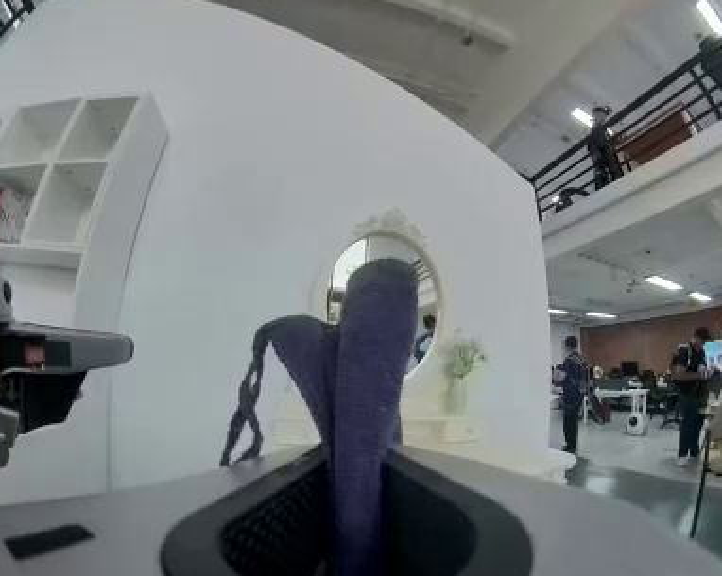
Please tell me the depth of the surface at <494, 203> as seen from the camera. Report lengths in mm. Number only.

1369

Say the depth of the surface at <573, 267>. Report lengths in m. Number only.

3.690

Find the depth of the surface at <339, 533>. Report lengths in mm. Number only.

82

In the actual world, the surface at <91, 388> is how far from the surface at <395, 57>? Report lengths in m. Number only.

5.739

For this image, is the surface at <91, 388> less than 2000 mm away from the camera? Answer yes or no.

yes

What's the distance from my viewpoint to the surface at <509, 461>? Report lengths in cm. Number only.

70.5

